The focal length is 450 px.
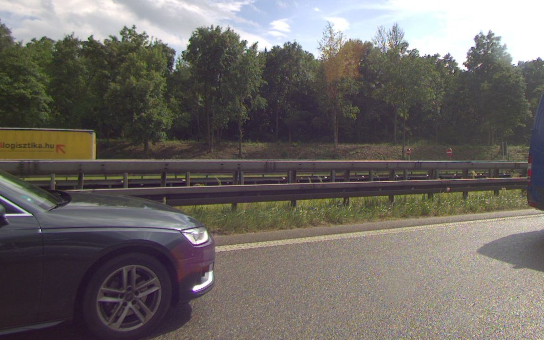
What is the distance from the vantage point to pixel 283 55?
68705mm

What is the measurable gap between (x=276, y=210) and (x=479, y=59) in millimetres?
71214

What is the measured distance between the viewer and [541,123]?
24.9 ft

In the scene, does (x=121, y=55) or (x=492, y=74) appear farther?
(x=492, y=74)

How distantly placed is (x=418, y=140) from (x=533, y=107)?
67.8 m

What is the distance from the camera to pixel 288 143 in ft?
205

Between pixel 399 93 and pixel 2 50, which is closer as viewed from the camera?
pixel 2 50

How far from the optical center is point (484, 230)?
7765 millimetres

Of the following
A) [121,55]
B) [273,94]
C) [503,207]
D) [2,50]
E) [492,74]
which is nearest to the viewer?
[503,207]

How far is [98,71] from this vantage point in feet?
175

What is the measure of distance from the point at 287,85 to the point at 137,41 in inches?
1141

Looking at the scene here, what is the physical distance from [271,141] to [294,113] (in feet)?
28.9

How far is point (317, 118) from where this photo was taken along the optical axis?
68.5 meters

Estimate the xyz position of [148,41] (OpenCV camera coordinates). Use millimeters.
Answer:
(-15571, -15697, 56380)

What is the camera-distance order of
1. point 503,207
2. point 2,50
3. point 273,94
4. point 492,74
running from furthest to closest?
point 273,94 → point 492,74 → point 2,50 → point 503,207

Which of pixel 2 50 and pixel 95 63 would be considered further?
pixel 95 63

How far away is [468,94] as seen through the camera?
7063 centimetres

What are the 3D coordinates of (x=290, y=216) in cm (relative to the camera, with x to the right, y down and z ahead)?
(35, 81, 823)

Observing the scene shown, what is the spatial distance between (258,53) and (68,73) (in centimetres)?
2422

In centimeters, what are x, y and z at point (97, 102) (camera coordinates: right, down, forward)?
(-2055, -771, 5309)

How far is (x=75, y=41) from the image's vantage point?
55.3 meters

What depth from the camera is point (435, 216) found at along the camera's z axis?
9.77 metres

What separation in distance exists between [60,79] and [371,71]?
4615 cm
